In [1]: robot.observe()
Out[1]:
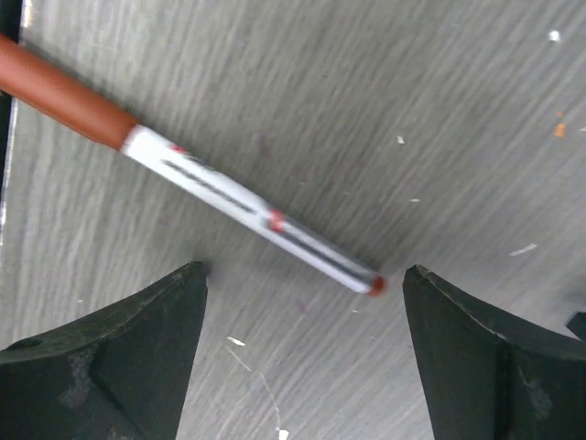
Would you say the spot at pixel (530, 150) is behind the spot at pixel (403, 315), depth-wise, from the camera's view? no
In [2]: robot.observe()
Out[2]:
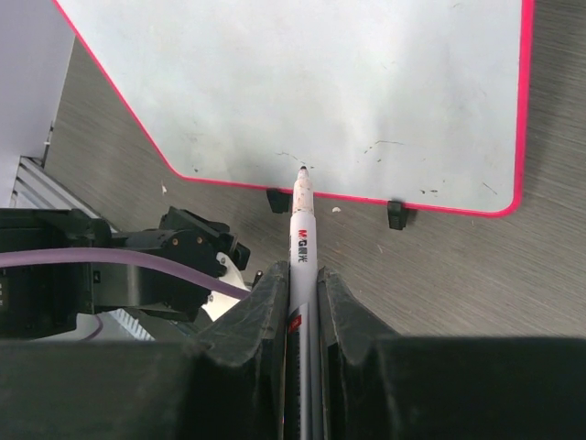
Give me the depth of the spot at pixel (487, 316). Estimated at 356 millimetres.
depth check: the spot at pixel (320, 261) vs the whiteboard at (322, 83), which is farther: That's the spot at pixel (320, 261).
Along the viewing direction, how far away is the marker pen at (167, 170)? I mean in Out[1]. 121 millimetres, roughly.
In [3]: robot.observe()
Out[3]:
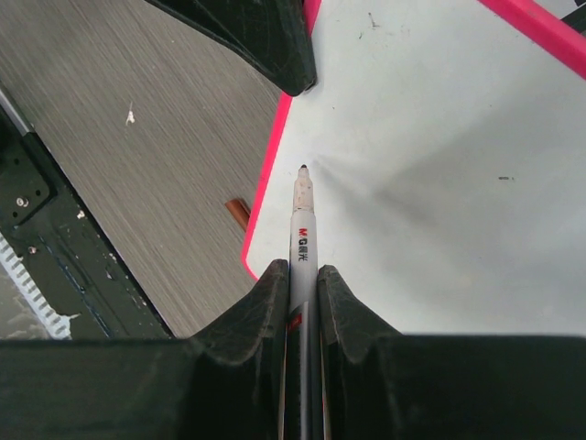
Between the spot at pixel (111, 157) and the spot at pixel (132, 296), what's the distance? The distance is about 145 millimetres.
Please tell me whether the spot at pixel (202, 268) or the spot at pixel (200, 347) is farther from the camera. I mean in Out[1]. The spot at pixel (200, 347) is further.
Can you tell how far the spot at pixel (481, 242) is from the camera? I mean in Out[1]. Its depth is about 145 millimetres.
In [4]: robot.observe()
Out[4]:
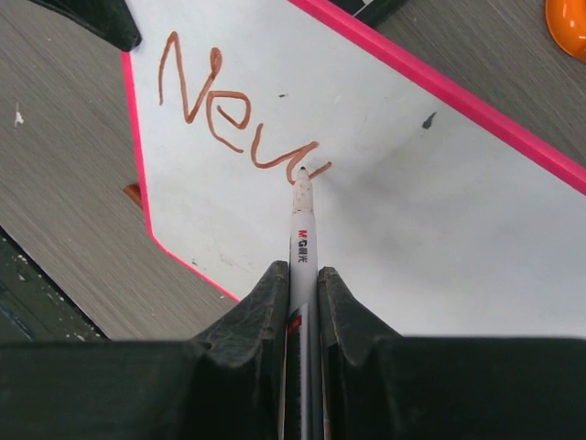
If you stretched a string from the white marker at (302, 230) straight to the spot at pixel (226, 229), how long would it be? Around 151 millimetres.
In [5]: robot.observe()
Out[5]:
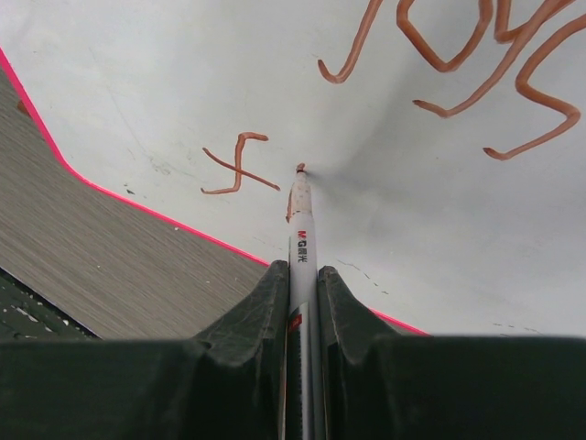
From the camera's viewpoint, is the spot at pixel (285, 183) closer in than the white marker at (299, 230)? no
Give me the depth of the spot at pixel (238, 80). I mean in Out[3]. Looks like 362 millimetres.
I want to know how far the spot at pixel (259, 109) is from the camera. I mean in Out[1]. Looks like 118 millimetres.
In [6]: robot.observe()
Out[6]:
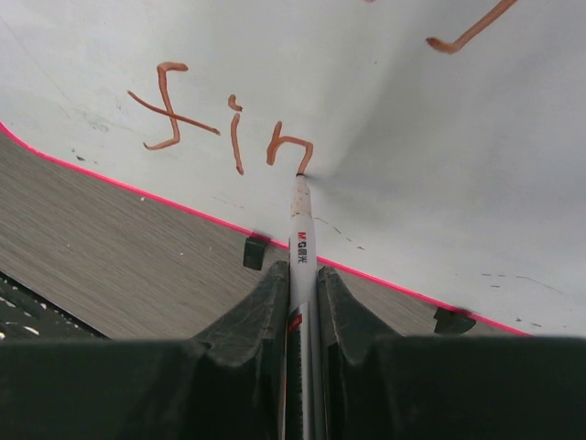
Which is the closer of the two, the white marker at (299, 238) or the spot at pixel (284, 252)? Pretty sure it's the white marker at (299, 238).
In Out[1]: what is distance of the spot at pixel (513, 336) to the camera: Around 76 millimetres.
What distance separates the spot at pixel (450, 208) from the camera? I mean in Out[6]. About 163 millimetres from the camera.
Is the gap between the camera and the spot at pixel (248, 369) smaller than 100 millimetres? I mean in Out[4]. yes
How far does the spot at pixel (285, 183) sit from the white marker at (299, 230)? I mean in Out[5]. I get 50 millimetres.
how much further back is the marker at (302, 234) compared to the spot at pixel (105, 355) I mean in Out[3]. 110 millimetres behind.
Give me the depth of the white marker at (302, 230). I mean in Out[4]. It's about 146 millimetres away.
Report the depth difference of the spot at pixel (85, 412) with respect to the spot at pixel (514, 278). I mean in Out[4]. Just about -140 millimetres.
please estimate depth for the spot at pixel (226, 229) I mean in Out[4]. The camera is 288 millimetres from the spot at pixel (226, 229).
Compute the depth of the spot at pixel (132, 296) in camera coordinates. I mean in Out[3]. About 421 millimetres from the camera.
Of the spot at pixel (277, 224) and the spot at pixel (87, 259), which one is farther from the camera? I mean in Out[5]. The spot at pixel (87, 259) is farther.
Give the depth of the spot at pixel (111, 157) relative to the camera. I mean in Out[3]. About 407 millimetres from the camera.
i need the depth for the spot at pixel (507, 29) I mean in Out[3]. It's roughly 96 millimetres from the lens.
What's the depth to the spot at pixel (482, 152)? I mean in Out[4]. The camera is 137 millimetres from the spot at pixel (482, 152).
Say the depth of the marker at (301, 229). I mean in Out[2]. I'd say 145 millimetres.
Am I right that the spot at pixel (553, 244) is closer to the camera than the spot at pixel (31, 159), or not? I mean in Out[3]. yes
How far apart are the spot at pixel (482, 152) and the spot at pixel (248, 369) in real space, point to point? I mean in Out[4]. Estimated: 121 millimetres.
